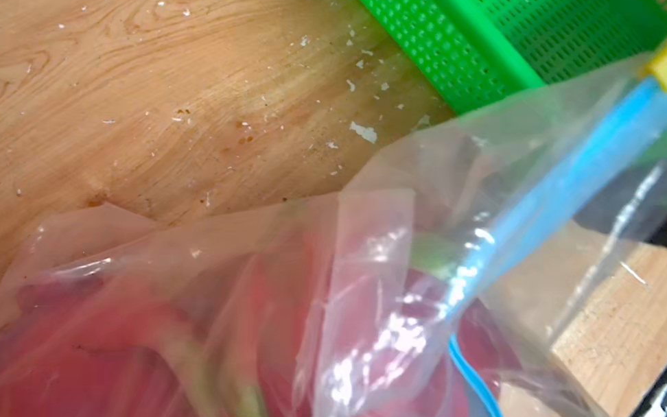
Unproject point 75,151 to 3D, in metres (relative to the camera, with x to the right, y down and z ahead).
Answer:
(-0.152, -0.032, 0.262)

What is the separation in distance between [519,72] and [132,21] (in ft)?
0.78

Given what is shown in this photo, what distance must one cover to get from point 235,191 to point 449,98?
0.15m

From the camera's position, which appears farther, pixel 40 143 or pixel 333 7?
pixel 333 7

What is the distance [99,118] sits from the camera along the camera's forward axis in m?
0.27

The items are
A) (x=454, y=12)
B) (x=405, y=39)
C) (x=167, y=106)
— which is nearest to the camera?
(x=454, y=12)

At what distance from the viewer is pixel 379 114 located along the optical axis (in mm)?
312

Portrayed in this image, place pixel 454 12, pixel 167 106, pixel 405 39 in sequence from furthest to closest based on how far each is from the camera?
pixel 405 39 → pixel 167 106 → pixel 454 12

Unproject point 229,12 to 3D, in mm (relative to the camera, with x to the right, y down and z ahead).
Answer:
(-72, -127, 309)

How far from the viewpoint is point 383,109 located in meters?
0.31

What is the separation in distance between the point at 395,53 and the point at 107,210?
0.21 meters

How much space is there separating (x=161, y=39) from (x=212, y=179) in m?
0.10

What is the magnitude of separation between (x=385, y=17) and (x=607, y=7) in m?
0.20

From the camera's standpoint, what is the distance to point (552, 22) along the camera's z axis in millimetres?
362

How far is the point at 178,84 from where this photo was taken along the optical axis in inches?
11.30

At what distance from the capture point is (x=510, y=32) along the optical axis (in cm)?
34.9

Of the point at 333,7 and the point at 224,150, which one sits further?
the point at 333,7

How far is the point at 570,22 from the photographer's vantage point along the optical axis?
14.42 inches

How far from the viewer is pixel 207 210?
0.27 metres

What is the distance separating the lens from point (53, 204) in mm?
252

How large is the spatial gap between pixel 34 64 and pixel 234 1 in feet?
0.43

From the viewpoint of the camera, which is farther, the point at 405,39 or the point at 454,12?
the point at 405,39

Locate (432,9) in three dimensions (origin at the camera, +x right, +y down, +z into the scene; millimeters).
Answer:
(56, -107, 264)
